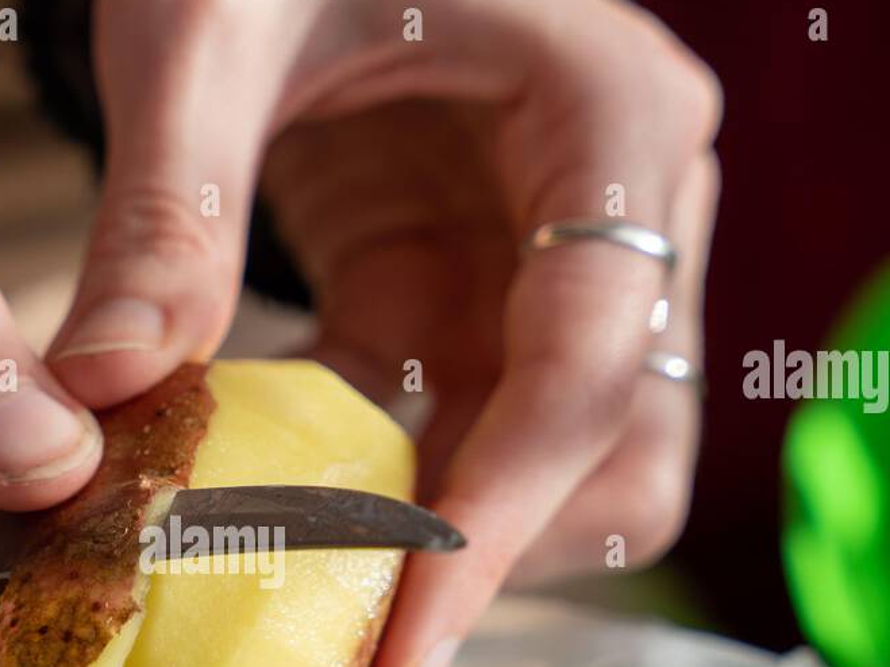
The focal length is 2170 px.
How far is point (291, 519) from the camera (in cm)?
26.5
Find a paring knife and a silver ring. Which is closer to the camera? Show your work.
Paring knife: pixel (7, 532), depth ≈ 28.5 cm
Silver ring: pixel (605, 234), depth ≈ 32.6 cm
Compare the depths: 28.5 < 32.6
Closer: paring knife
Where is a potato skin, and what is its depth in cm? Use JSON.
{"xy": [91, 552], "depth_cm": 26.5}
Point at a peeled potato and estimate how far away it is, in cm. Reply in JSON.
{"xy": [192, 640], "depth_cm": 26.9}
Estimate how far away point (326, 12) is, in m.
0.34
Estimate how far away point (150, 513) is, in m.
0.26
